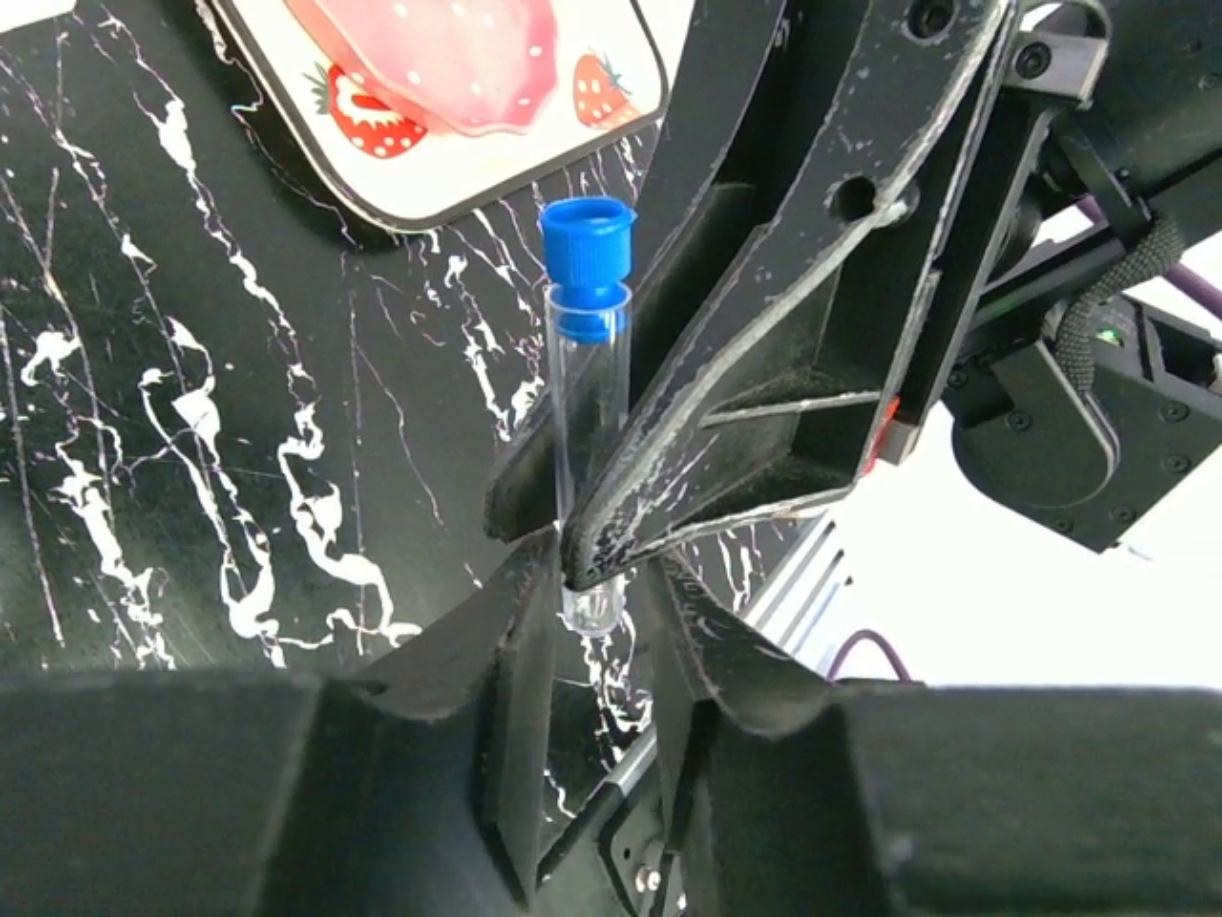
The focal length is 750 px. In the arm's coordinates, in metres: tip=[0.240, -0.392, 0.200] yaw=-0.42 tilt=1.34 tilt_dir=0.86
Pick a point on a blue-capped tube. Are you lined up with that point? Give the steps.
Blue-capped tube: at (587, 230)
Where the gripper would land if lowered straight down: (195, 626)
Error right in the picture ≈ -0.050 m (as if seen from straight overhead; perspective puts the point's pixel right of the landing spot)
Error up in the picture ≈ 0.031 m
Picture right, in the arm's axes = (cos(yaw), sin(yaw)) = (cos(-0.42), sin(-0.42)) = (0.913, -0.408)
Picture up, in the arm's axes = (-sin(yaw), cos(yaw)) = (0.408, 0.913)
Move = error right × picture right + error up × picture up = -0.050 × (0.913, -0.408) + 0.031 × (0.408, 0.913) = (-0.033, 0.049) m
New position = tip + move = (0.240, -0.392) + (-0.033, 0.049) = (0.207, -0.343) m
Length of the move = √((-0.033)² + 0.049²) = 0.059 m
Lined up (within 0.02 m)? 0.059 ≥ 0.02, so no
